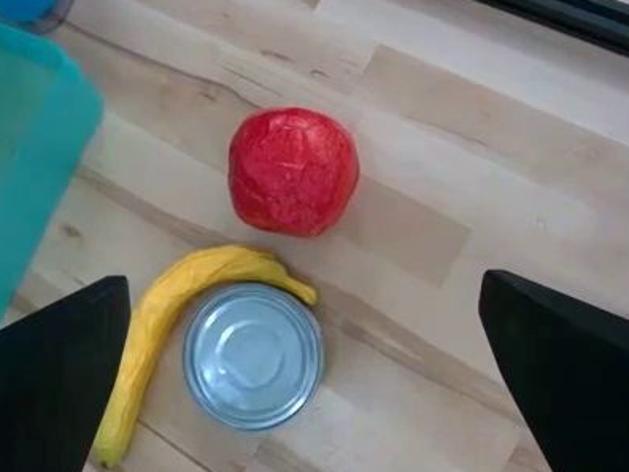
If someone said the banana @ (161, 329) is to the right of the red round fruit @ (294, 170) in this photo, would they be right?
No.
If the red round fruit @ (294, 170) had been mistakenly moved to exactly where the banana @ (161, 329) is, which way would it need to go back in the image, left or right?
Right.
